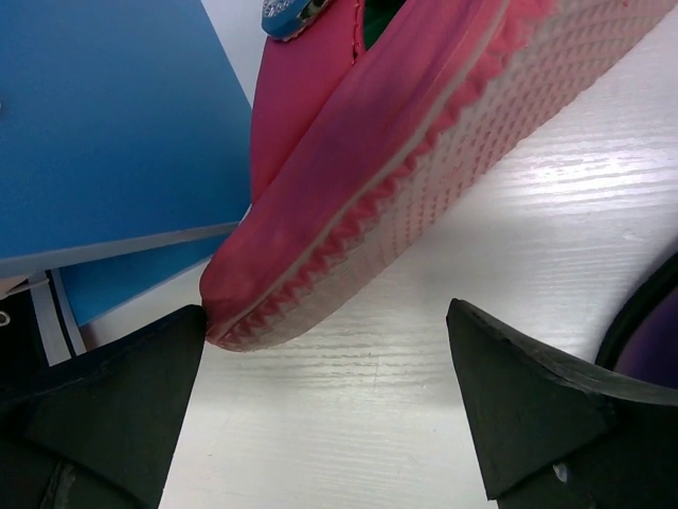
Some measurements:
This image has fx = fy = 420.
pixel (228,205) distance from lens = 16.0 cm
the blue side panel near (107,118) camera distance = 12.0 cm
pixel (428,60) depth value = 9.1 cm
